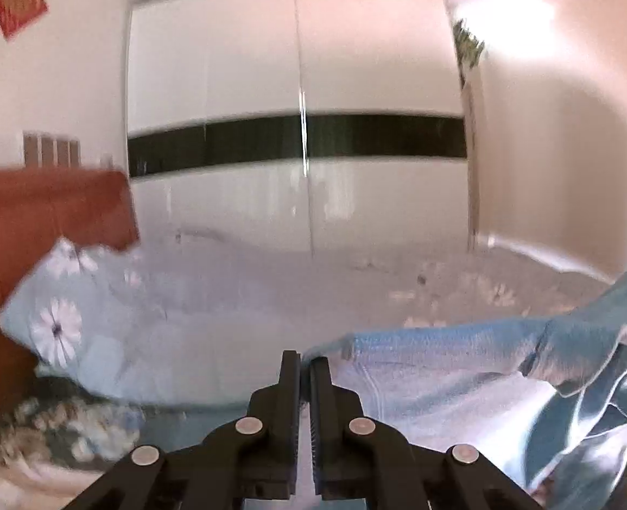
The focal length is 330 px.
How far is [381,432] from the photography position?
0.248 feet

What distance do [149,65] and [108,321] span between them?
66.16 inches

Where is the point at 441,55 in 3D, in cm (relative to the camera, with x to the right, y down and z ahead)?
(82.0, -127.5, 174.2)

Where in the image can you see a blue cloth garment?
(484, 367)

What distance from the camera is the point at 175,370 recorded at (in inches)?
26.72

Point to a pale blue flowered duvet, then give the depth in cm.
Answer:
(142,324), 77.9 cm

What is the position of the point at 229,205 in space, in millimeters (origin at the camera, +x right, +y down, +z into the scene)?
(-471, -285, 1841)

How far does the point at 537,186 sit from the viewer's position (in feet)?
7.987

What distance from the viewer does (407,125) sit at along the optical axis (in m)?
1.836

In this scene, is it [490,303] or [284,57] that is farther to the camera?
[284,57]

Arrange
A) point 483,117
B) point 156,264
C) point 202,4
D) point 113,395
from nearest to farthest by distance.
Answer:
point 113,395 → point 156,264 → point 202,4 → point 483,117

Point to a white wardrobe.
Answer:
(294,107)

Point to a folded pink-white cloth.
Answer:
(23, 503)

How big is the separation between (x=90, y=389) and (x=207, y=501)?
773 millimetres

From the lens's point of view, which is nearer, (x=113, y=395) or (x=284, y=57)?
(x=113, y=395)

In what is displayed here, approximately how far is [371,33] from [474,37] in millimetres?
792

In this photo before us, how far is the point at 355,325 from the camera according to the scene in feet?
2.929

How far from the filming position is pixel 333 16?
1.647m

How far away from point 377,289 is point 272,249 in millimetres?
884

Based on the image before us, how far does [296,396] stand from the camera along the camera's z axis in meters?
0.096

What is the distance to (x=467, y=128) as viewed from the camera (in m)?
1.865
